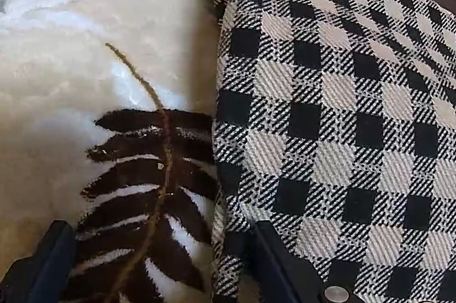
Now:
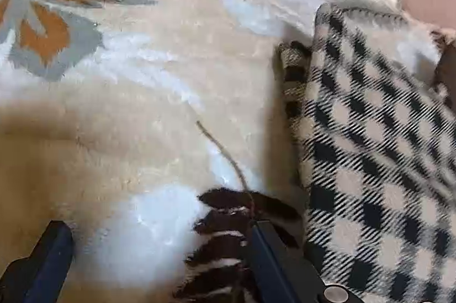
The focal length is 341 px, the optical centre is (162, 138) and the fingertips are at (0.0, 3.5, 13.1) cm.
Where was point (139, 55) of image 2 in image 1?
[38, 6]
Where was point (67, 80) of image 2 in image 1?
out of view
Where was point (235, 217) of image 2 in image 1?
[146, 139]
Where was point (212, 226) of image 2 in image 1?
[116, 151]
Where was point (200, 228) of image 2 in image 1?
[98, 155]
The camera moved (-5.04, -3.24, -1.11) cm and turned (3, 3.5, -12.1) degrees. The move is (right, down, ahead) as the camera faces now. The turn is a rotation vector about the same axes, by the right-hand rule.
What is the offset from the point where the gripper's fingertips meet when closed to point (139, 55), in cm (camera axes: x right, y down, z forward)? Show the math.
In image 1: (38, 6)
Lens distortion: too large to triangulate
Estimated depth: about 18.6 cm
Right of the camera = (x - centre x) * depth / focal length = (139 - 162) * 18.6 / 341 = -1.3 cm
Down from the camera = (y - centre y) * depth / focal length = (55 - 138) * 18.6 / 341 = -4.5 cm
Offset = (right, down, depth) - fingertips = (-1.3, -4.5, 18.6) - (0.0, 3.5, 13.1) = (-1.3, -8.0, 5.5) cm
Would closing now pinch that exact spot? no
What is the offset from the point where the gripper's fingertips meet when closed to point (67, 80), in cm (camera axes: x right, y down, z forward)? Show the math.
In image 1: out of view, so can't triangulate
Estimated depth: about 16.0 cm
Right of the camera: about -4.6 cm
Down from the camera: about -2.9 cm
Offset = (right, down, depth) - fingertips = (-4.6, -2.9, 16.0) - (0.0, 3.5, 13.1) = (-4.6, -6.4, 2.9) cm
Would closing now pinch that exact spot? no
